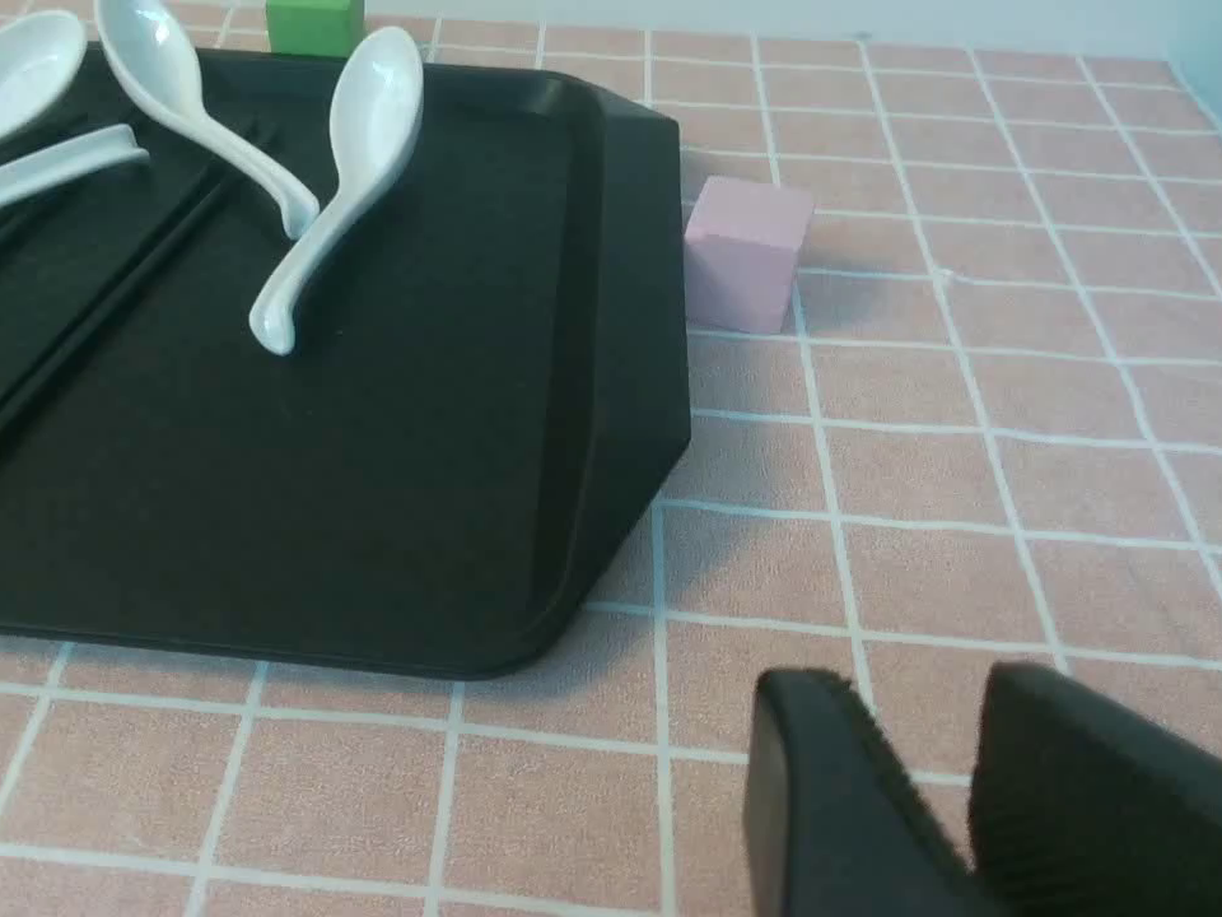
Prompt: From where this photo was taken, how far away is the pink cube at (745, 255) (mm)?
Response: It's roughly 368mm from the lens.

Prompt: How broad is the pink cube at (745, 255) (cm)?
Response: 3.6cm, roughly.

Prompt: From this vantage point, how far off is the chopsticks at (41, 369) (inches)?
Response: Around 14.5in.

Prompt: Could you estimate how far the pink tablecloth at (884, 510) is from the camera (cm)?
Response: 32.5cm or so.

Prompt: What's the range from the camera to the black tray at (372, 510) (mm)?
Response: Around 326mm.

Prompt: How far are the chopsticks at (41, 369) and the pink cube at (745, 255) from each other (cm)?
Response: About 22.7cm apart.

